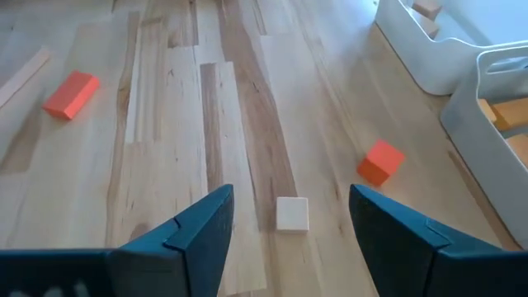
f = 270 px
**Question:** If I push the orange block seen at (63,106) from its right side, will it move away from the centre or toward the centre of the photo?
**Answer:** Away from the centre.

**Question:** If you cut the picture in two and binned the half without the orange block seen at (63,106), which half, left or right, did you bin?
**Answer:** Right.

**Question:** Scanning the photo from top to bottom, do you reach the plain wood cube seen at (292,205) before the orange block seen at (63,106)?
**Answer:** No.

